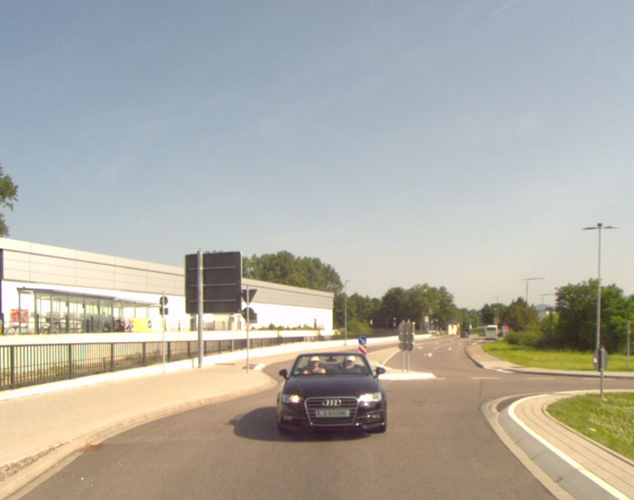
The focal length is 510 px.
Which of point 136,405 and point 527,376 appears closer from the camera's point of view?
point 136,405

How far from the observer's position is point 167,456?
7158 mm

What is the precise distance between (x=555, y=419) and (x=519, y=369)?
905 inches

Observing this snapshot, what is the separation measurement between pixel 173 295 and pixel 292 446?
4862 cm

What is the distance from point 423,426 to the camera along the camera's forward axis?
955cm

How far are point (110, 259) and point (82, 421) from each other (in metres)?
39.3

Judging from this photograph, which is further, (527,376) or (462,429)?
(527,376)

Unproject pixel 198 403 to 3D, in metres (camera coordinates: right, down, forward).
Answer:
(-3.07, 3.95, 12.54)

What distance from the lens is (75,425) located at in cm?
924

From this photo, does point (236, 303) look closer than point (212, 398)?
No

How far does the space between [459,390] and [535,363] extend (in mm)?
18468

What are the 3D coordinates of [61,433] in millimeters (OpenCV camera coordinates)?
(-4514, 3229, 8531)

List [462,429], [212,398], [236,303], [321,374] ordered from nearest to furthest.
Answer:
[462,429] → [321,374] → [212,398] → [236,303]

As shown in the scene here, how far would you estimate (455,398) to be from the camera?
49.4 feet

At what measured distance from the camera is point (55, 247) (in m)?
41.3

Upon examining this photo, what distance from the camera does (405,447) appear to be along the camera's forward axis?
296 inches

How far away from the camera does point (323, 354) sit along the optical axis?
42989 millimetres

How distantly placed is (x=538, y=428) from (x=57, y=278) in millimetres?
41108

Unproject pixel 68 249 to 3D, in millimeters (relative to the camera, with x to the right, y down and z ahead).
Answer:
(-20367, 162, 42477)

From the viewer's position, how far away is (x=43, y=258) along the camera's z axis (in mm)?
40400

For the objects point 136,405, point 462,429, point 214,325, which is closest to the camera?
point 462,429

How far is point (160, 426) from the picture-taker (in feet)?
32.3

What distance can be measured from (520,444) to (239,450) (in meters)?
4.26
